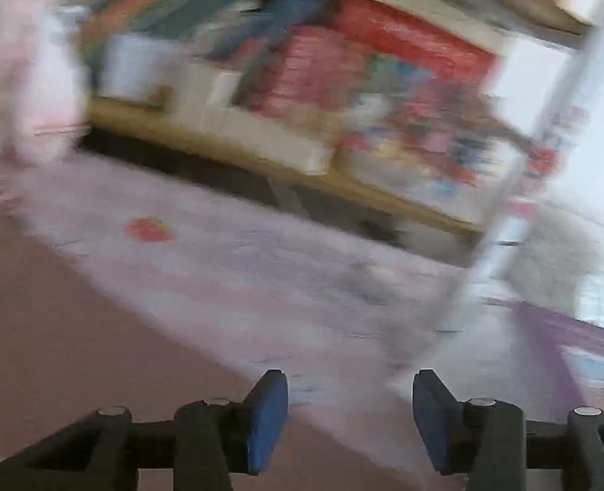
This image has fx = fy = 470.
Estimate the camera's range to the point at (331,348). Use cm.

That's 33.8 cm.

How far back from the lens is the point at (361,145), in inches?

It's roughly 20.9 in from the lens.

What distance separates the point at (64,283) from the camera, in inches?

Maybe 11.0 in.

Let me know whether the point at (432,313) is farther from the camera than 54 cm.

No

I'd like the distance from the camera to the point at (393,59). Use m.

About 0.520 m.

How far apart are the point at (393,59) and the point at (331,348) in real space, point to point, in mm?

That's roughly 351 mm.

